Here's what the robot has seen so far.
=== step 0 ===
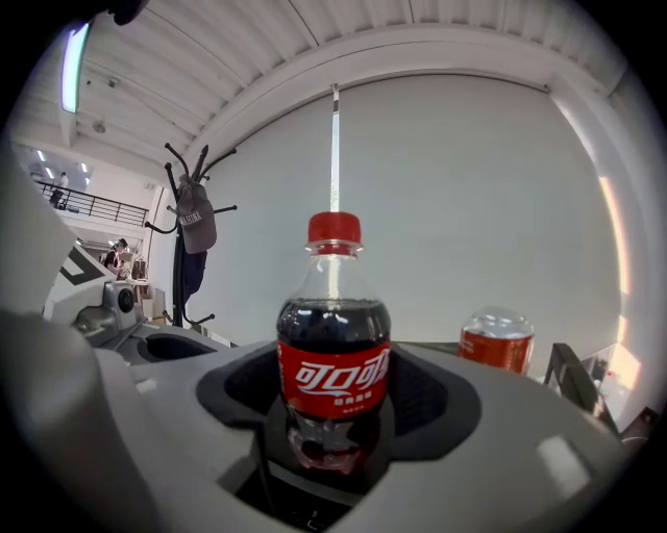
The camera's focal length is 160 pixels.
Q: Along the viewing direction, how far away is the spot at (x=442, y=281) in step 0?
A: 50.8 cm.
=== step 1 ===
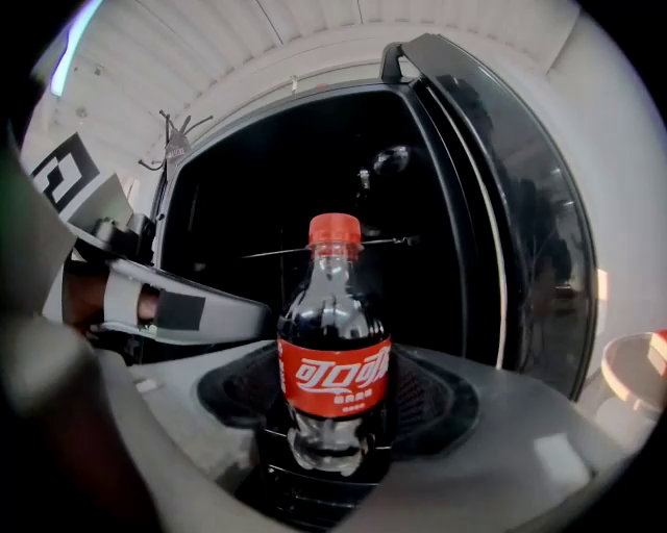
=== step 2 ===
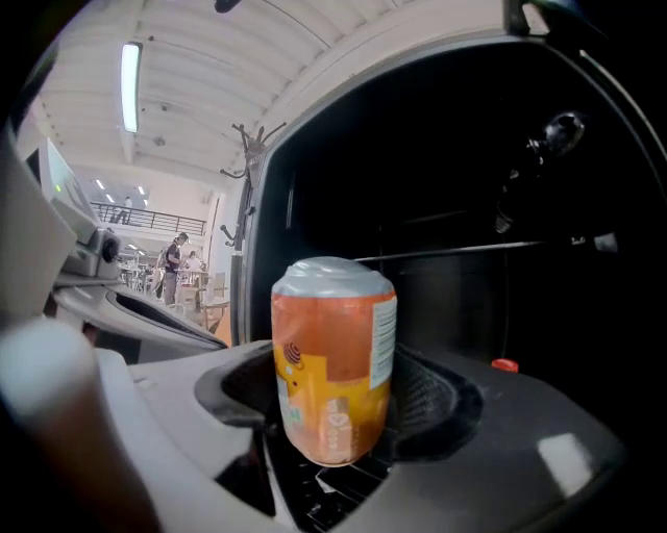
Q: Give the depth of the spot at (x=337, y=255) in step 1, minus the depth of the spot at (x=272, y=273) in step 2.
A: -10.0 cm.
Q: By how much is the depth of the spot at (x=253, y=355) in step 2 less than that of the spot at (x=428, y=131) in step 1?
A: 2.9 cm.
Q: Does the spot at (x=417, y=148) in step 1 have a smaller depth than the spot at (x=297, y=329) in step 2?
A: No.
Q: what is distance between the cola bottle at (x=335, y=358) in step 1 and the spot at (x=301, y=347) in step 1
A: 1.4 cm.
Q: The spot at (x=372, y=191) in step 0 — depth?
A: 64.0 cm.
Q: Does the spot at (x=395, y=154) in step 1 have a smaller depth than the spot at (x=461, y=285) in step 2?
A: Yes.
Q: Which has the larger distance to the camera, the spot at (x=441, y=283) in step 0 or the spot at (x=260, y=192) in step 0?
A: The spot at (x=260, y=192) in step 0.
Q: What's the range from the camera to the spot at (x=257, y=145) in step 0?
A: 104.3 cm.
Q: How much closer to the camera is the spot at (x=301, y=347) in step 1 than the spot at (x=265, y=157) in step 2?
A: 12.9 cm.
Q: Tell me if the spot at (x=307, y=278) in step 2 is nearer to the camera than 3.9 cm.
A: No.
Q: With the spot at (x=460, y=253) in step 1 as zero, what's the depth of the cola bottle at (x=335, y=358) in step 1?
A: -3.0 cm.
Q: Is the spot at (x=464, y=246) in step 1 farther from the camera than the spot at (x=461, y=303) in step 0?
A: No.
